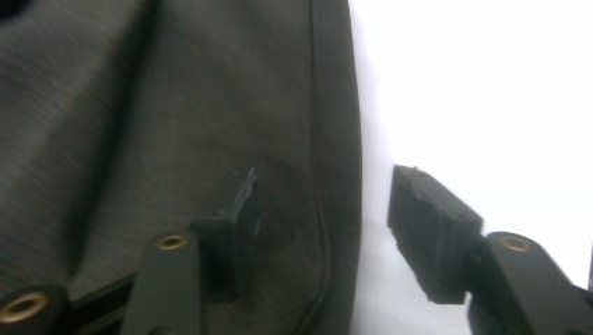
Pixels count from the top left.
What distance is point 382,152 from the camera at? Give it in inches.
6.3 in.
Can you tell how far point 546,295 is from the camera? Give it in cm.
5.4 cm.
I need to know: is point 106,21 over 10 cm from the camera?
Yes.
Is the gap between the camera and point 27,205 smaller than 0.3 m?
Yes.
